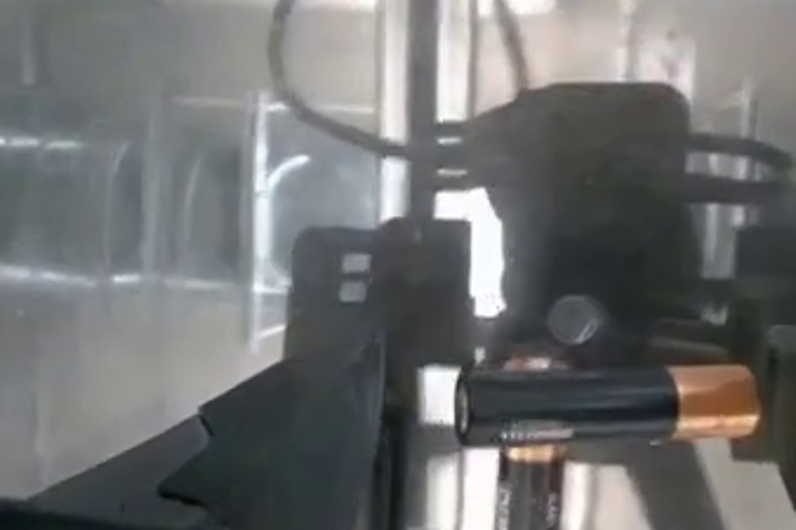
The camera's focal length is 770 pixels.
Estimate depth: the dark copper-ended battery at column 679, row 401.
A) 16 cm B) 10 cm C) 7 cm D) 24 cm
B
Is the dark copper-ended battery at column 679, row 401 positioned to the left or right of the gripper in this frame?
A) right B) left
A
